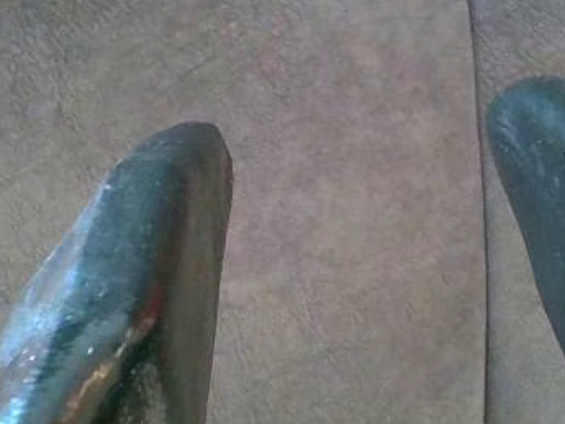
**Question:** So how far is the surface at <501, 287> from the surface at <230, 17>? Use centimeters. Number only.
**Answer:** 18

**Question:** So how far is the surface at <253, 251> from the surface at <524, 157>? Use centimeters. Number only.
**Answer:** 20

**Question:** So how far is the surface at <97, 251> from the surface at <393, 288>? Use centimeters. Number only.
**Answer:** 24

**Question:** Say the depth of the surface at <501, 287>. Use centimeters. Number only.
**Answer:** 29

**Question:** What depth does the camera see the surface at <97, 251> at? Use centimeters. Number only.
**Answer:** 6

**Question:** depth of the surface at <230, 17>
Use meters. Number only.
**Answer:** 0.32

